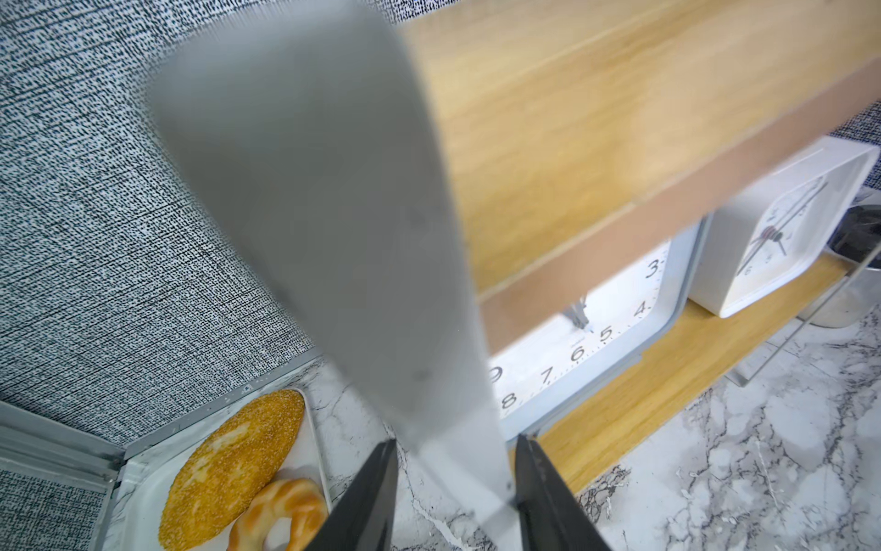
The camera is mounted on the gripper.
**Along the line the hand is pointing, how far ahead of the fingertips does the grey-blue clock at (594, 342) lie? Tell me briefly.**
Roughly 8.1 cm.

**What is the remaining forward travel for the fingers to reach the small white square clock at (782, 230)? Tell me briefly.**
Around 11.1 cm forward.

**The small white square clock at (782, 230): lateral and vertical shift needed to align the TCP? Answer in a sentence.**
That's 19.5 cm right and 3.2 cm up.

